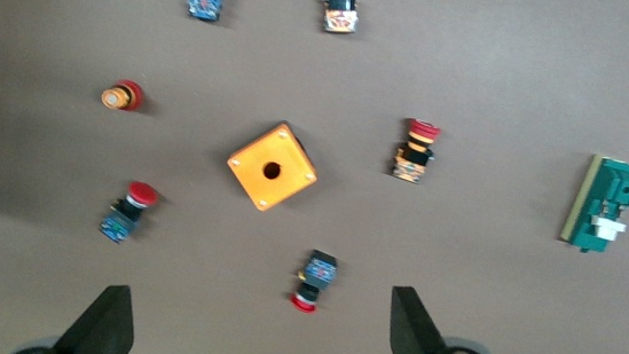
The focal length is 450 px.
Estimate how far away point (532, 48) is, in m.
0.539
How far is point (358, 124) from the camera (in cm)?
56.2
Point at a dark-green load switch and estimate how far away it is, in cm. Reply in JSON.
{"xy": [612, 187], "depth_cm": 53.6}
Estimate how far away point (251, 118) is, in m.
0.561
